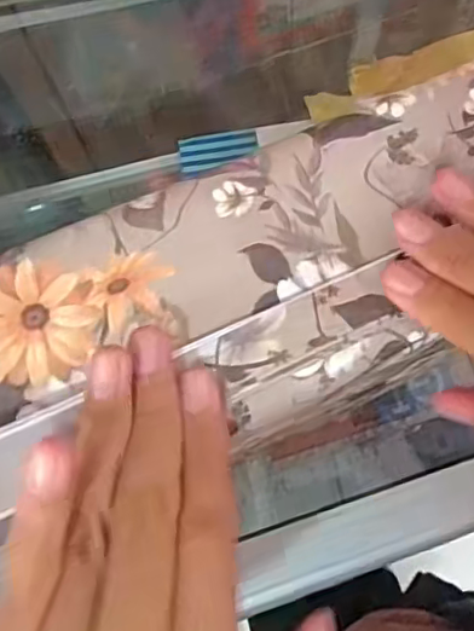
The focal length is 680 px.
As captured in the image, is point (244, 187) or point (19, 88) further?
point (19, 88)

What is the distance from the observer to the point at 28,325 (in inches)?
8.12

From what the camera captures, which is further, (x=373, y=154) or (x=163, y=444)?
(x=373, y=154)

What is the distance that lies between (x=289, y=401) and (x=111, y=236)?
0.073 m

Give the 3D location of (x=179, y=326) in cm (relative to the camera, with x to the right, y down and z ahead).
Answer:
(-1.6, 0.2, 20.7)

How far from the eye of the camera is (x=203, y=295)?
208 millimetres

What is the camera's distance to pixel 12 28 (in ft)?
2.657

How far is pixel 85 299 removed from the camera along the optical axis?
0.207 meters

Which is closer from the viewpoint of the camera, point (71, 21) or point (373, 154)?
point (373, 154)

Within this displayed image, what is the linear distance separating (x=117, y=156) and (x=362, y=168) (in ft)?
2.728

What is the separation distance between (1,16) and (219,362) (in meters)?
0.752

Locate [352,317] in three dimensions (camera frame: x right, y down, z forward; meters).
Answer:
(0.034, 0.000, 0.201)

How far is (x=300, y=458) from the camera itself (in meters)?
0.459

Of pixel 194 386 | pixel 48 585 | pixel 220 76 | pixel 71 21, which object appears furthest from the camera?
pixel 220 76

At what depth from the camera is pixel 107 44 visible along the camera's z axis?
2.833ft

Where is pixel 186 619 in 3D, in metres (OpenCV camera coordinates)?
(-0.010, 0.065, 0.171)

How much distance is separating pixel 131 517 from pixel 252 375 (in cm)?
4.7

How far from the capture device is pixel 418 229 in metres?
0.197

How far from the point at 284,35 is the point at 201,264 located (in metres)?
0.771

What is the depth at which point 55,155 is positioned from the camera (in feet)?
3.165

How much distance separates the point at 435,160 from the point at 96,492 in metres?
0.137

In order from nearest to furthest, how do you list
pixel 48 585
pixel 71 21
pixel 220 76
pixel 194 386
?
pixel 48 585 < pixel 194 386 < pixel 71 21 < pixel 220 76

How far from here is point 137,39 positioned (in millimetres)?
865
